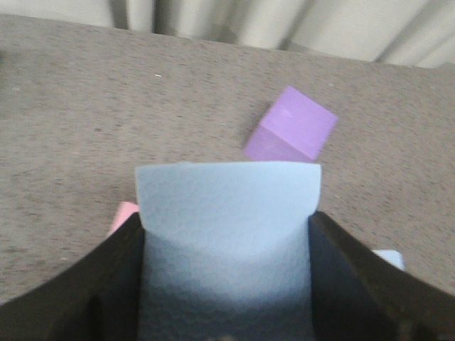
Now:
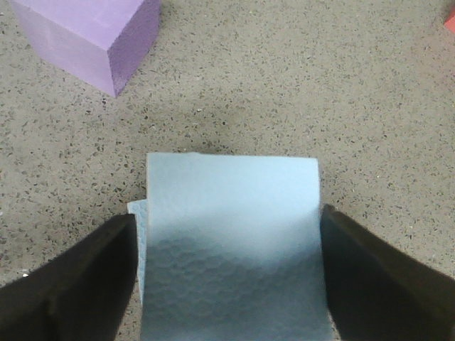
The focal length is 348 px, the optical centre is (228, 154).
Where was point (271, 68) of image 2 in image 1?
[383, 174]
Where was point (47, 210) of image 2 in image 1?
hidden
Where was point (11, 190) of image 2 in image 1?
hidden
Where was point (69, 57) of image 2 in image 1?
[274, 158]
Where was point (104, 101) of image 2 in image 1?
hidden
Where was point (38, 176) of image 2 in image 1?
hidden
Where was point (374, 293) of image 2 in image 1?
on the gripper
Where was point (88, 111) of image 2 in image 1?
hidden
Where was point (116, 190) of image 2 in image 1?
hidden
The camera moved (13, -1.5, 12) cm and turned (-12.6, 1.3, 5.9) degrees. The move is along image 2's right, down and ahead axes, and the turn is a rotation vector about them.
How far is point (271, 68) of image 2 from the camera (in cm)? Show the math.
Match in image 1: (383, 174)
Lens distortion: small
Without the rotation = (383, 174) rotated by (12.6, -1.3, -5.9) degrees = (373, 81)
Disparity in x = 373 - 271 = 102 px
Pixels from centre = 373 - 228 = 145 px
Depth = (focal length · move right - pixels from centre · move ahead) / disparity = (348 · 13 - 145 · 12) / 102 = (4524 - 1740) / 102 = 2784 / 102 = 27.3 cm
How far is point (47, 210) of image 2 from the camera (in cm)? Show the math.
Match in image 1: hidden, so can't triangulate
Depth ≈ 21.1 cm
